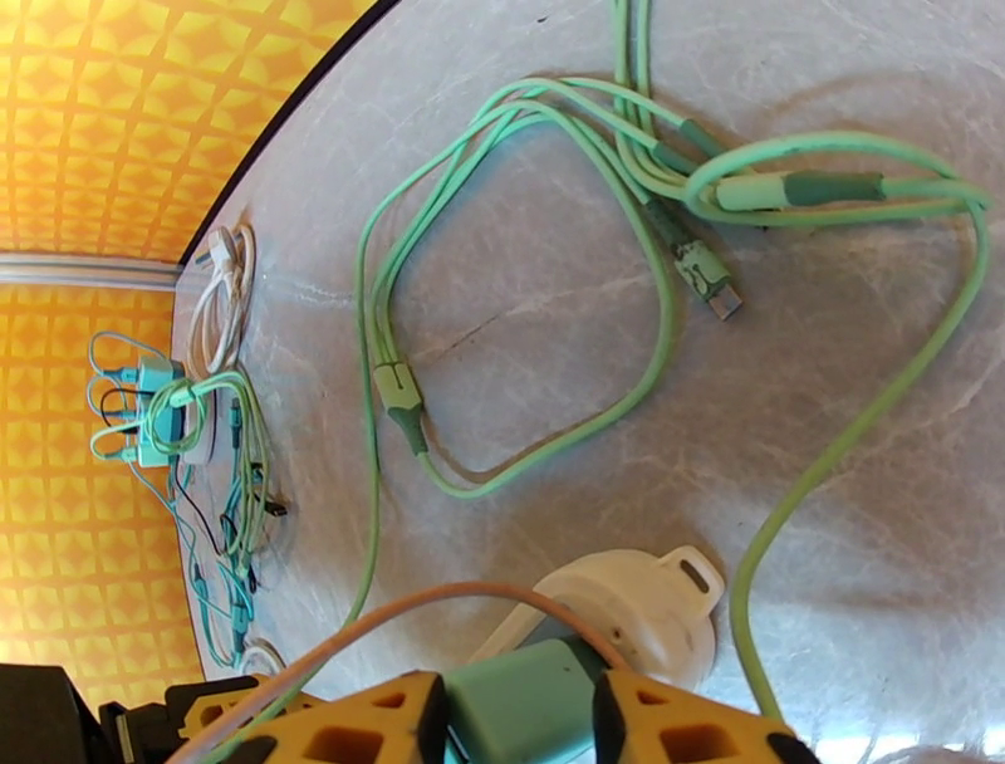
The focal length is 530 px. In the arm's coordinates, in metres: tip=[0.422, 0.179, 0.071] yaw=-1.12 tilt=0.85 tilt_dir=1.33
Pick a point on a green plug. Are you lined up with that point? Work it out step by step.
Green plug: pixel (528, 693)
Going straight down, the gripper lands at: (630, 621)
Gap right in the image ≈ -0.003 m
Gap up in the image ≈ -0.006 m
Image right, in the arm's axes = (cos(yaw), sin(yaw)) = (cos(-1.12), sin(-1.12)) = (0.436, -0.900)
Image up, in the arm's axes = (-sin(yaw), cos(yaw)) = (0.900, 0.436)
Move = gap right · image right + gap up · image up = -0.003 · (0.436, -0.900) + (-0.006) · (0.900, 0.436) = (-0.007, 0.000) m
Target = tip + move = (0.422, 0.179) + (-0.007, 0.000) = (0.415, 0.179) m
Distance to move = √((-0.007)² + 0.000²) = 0.007 m
Lined up (within 0.02 m)? 0.007 < 0.02, so yes
